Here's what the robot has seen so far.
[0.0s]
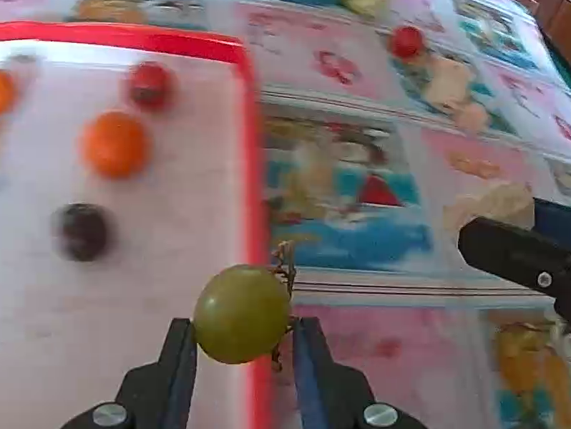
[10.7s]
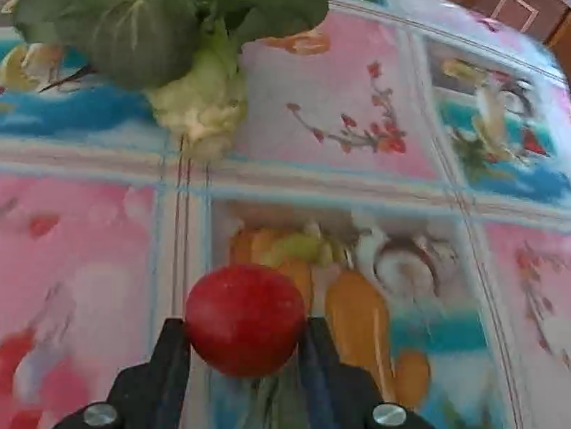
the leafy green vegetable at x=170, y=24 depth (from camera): 15.5 centimeters
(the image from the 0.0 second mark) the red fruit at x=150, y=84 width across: 2.7 centimeters
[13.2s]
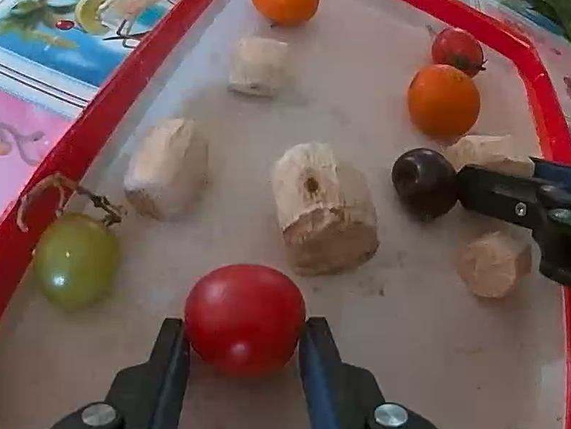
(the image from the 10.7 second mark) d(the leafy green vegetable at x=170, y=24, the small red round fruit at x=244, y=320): 11.3 centimeters
